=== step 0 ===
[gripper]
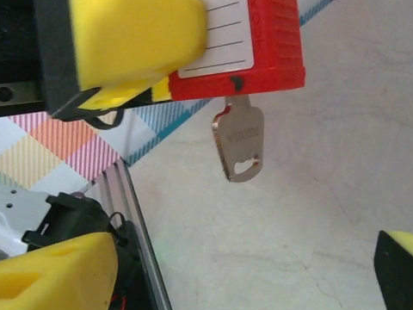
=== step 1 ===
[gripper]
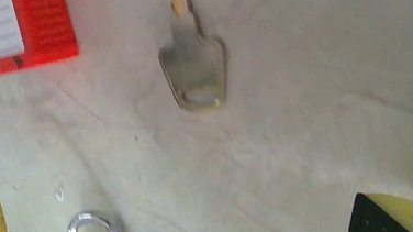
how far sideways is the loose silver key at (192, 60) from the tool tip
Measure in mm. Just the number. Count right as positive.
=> 5
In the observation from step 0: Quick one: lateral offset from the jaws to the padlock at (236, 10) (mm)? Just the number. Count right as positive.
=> -3
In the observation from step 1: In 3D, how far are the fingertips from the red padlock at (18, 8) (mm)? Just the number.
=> 95
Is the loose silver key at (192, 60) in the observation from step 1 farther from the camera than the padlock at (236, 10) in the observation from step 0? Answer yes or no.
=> Yes
